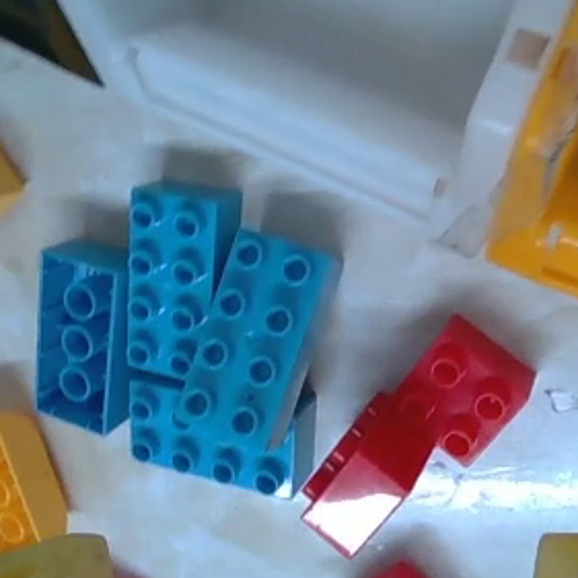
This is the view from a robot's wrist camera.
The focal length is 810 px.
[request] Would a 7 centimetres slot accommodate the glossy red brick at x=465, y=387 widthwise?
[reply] Yes
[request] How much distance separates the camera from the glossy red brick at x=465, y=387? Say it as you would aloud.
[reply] Twenty-four centimetres
